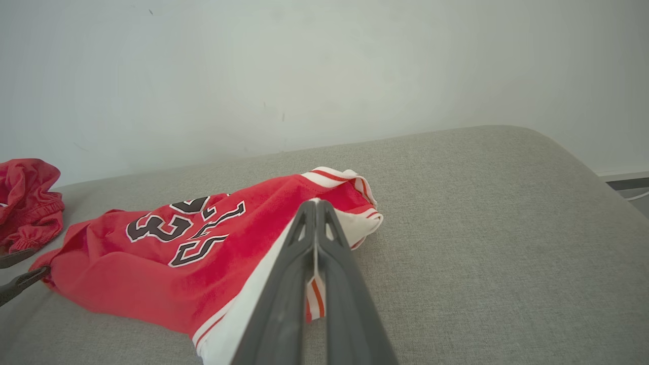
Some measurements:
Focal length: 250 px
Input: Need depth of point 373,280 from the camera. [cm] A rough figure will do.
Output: Around 21 cm
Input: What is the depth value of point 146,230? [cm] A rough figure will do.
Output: Around 26 cm
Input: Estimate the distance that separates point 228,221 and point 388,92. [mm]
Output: Around 407 mm
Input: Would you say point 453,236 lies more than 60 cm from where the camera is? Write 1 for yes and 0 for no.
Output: 0
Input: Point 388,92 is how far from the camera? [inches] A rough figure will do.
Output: Around 20 in
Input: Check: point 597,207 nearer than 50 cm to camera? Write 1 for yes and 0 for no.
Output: 1
